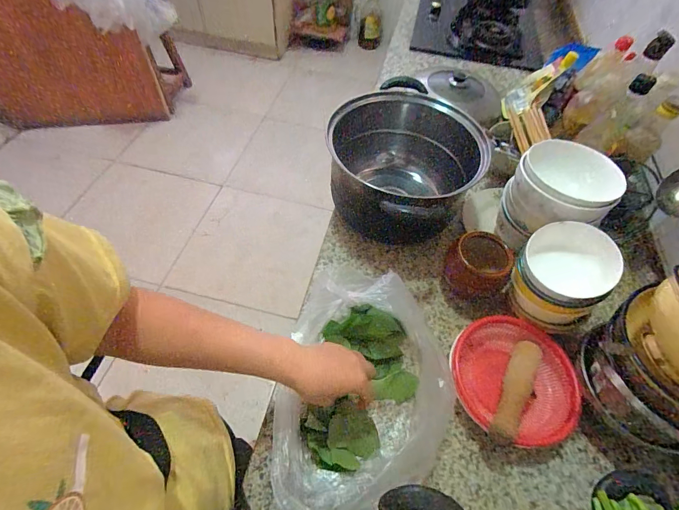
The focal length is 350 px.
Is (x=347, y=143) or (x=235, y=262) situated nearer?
(x=347, y=143)

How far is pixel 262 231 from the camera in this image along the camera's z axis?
187.7 cm

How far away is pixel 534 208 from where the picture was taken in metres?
0.552

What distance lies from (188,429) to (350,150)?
2.000 ft

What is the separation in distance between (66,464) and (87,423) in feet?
0.083

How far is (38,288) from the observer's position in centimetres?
21.6

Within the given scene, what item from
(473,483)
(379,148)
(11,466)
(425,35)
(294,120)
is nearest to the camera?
(11,466)

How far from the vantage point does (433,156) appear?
2.450 ft

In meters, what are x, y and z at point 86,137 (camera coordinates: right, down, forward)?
(-1.479, -0.683, 2.022)

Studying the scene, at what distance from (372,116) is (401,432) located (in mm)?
582

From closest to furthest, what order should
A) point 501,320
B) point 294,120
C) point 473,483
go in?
1. point 473,483
2. point 501,320
3. point 294,120

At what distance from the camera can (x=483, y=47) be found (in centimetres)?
115.3

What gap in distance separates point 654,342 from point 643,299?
54 millimetres

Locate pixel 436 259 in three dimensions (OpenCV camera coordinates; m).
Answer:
(0.183, 0.008, 0.652)

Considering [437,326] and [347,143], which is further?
[347,143]

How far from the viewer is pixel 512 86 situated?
968 mm

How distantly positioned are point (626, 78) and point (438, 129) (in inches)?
14.59

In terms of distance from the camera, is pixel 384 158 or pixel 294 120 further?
pixel 294 120

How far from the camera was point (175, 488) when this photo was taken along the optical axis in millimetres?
337

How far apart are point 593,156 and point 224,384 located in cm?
124.2

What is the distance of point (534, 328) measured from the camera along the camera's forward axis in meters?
0.551

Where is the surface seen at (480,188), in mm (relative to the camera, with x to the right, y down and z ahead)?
(319, -151, 782)

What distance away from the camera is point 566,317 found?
0.527m
